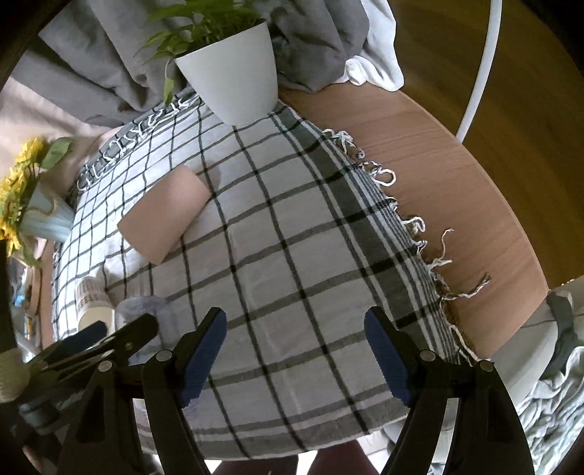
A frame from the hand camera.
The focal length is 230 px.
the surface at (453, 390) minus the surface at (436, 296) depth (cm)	-12.0
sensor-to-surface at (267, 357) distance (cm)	18.9
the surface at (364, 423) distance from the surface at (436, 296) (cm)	13.4
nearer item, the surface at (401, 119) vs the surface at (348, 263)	surface at (348, 263)
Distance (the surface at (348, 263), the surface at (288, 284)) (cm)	5.9
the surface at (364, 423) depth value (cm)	15.0
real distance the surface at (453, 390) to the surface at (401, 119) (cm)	34.4
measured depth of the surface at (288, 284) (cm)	21.0
